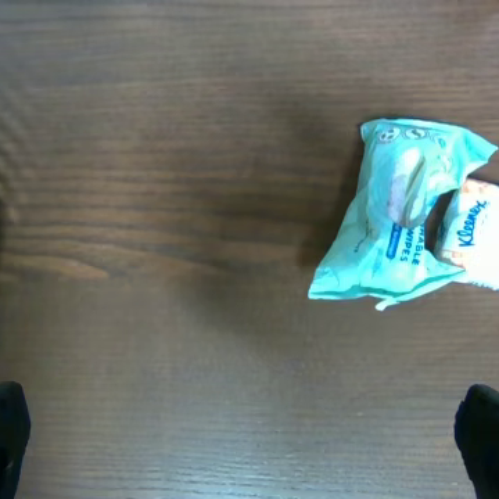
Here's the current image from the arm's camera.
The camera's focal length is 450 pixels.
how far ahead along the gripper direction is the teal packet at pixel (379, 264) Approx. 12.9 centimetres
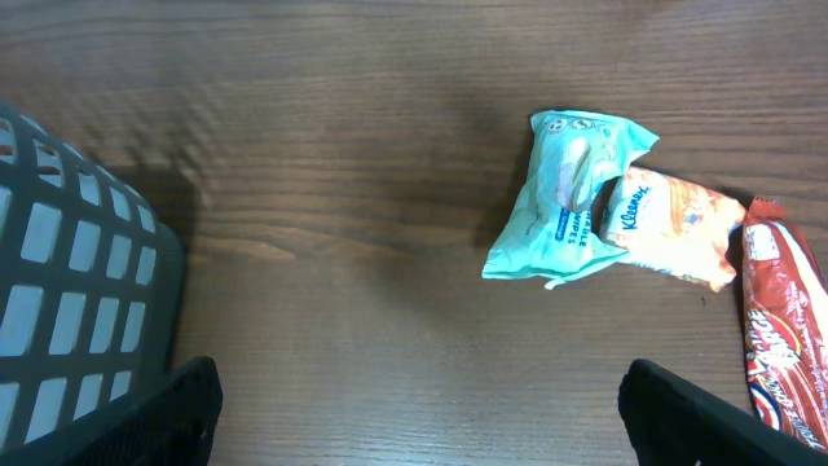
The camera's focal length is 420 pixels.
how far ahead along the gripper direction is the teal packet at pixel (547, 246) Approx. 12.9 centimetres
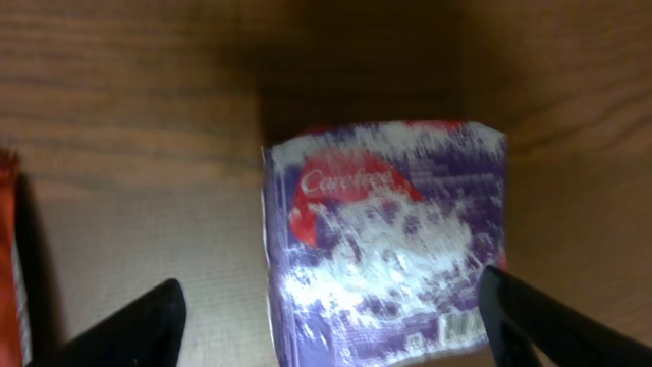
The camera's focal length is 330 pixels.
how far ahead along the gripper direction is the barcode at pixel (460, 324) Approx. 4.8 centimetres
